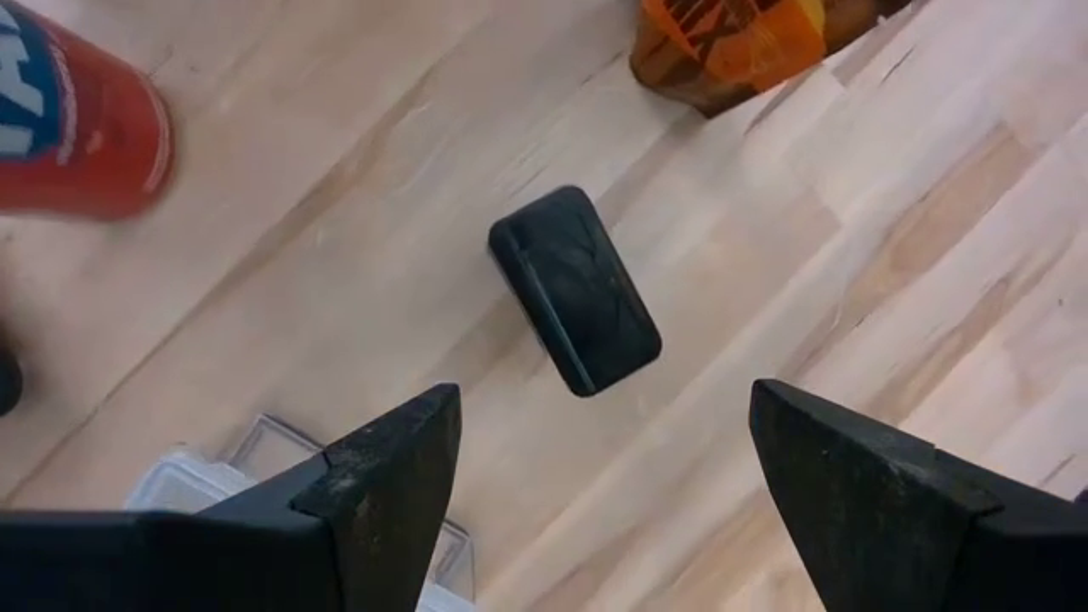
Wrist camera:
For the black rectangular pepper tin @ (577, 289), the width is 3.1 cm.
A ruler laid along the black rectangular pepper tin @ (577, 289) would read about 5.8 cm.
